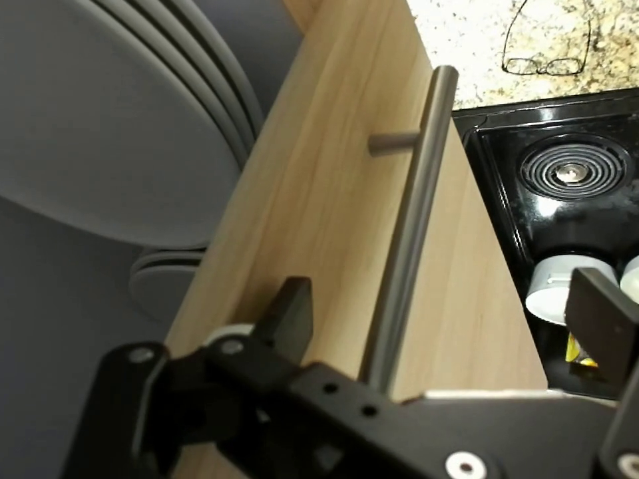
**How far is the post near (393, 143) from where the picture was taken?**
The post near (393, 143) appears at a camera distance of 205 mm.

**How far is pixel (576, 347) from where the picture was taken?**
Pixel (576, 347) appears at a camera distance of 1483 mm.

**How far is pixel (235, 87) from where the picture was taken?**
Pixel (235, 87) appears at a camera distance of 208 mm.

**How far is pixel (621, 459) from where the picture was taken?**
Pixel (621, 459) appears at a camera distance of 69 mm.

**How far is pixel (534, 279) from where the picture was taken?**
Pixel (534, 279) appears at a camera distance of 1391 mm.

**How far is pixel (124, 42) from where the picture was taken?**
Pixel (124, 42) appears at a camera distance of 171 mm.

